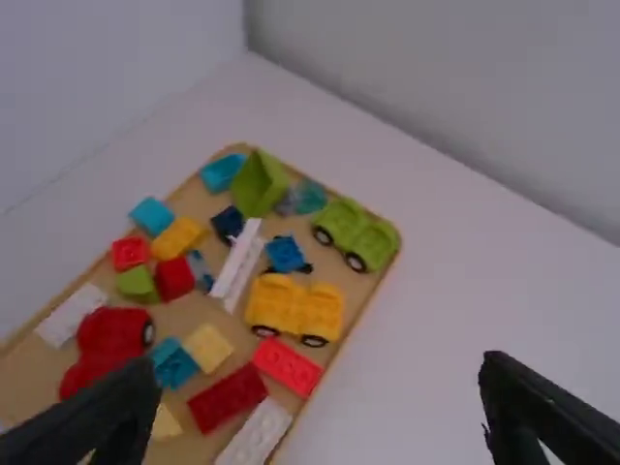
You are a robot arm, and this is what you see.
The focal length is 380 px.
Comparing the surface at x=263, y=122 and the surface at x=506, y=314, the more distant object is the surface at x=263, y=122.
Looking through the camera, the yellow block at x=178, y=237 is about 412 mm away.
From the viewpoint of this photo, the surface at x=298, y=374 is 360 mm away.
The distance from the camera to the wooden tray at x=199, y=313 comes out to 390 mm.
From the viewpoint of this photo, the surface at x=149, y=210 is 416 mm away.
